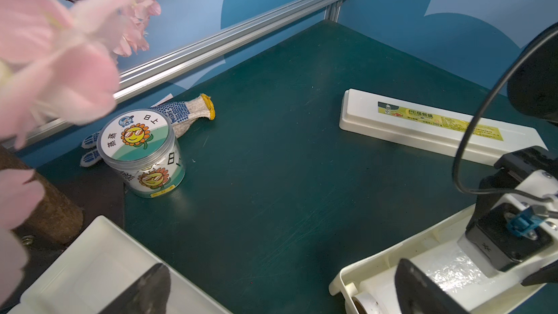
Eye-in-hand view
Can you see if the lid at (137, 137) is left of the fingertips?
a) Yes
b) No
a) Yes
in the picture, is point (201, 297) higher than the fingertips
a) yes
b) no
b) no
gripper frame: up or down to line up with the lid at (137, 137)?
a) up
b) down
b) down
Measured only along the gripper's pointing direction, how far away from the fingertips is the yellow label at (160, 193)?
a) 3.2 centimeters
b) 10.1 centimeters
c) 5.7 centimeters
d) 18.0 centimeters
d) 18.0 centimeters
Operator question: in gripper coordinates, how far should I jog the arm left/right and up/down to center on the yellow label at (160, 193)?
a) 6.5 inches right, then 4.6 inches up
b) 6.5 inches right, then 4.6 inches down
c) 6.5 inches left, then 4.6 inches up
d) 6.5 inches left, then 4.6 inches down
d) 6.5 inches left, then 4.6 inches down
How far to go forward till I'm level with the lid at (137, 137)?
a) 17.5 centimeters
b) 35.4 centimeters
a) 17.5 centimeters
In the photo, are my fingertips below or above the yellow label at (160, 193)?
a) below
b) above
a) below
